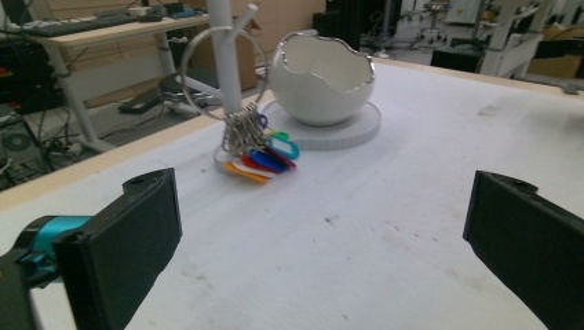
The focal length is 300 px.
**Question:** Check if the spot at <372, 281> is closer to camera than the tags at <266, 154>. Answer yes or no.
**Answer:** Yes

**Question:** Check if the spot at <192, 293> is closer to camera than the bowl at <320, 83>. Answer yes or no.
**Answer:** Yes

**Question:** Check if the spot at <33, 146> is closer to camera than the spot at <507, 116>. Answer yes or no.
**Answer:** No

